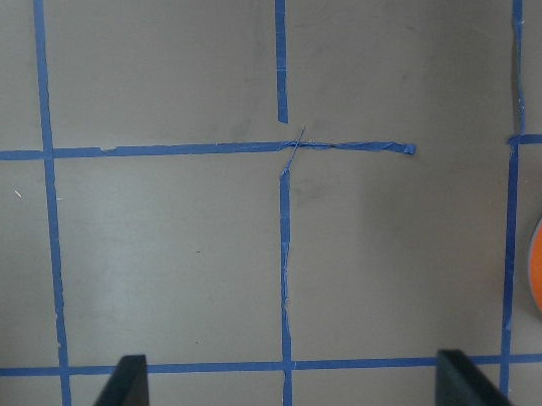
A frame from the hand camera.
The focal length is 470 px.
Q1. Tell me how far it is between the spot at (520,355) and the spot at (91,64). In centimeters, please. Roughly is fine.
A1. 55 cm.

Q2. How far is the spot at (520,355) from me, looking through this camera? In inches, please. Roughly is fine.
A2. 20 in.

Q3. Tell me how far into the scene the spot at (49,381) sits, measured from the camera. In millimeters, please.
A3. 502 mm.

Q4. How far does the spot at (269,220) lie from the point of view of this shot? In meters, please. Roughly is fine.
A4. 0.49 m.

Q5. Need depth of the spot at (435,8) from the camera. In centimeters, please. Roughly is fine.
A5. 47 cm.

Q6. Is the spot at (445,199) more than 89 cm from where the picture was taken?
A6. No.

